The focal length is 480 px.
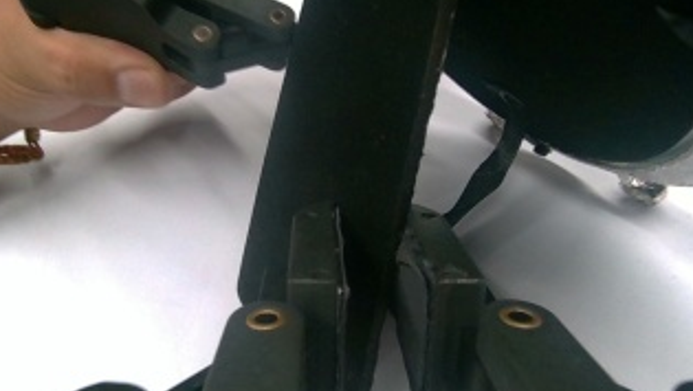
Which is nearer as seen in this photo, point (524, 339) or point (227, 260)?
point (524, 339)

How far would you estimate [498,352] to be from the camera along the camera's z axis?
62 millimetres

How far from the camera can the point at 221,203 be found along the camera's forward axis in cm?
20.2

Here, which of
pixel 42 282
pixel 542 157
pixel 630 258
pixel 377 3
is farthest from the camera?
pixel 42 282

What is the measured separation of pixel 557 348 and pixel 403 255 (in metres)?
0.030

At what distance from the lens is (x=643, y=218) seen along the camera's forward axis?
0.496 ft

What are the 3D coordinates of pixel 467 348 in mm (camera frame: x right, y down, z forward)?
(18, 23, 73)

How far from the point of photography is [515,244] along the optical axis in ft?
0.510

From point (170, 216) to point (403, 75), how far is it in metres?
0.153

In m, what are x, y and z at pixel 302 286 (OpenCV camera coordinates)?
(-0.007, 0.014, 0.071)

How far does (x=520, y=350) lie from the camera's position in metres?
0.061

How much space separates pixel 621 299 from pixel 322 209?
0.313ft

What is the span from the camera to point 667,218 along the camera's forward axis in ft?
0.490

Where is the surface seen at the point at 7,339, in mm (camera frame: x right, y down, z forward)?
(-135, 58, 182)

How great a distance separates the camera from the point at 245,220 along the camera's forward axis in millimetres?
192

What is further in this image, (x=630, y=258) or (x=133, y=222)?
(x=133, y=222)

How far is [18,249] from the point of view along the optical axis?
0.707 feet

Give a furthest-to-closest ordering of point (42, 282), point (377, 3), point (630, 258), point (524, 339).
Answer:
1. point (42, 282)
2. point (630, 258)
3. point (377, 3)
4. point (524, 339)

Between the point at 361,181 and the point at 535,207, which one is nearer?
the point at 361,181

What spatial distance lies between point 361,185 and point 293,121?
3.2 centimetres

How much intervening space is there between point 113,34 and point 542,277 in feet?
0.492

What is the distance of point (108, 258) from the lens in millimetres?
197

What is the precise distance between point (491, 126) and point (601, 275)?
7.3 centimetres
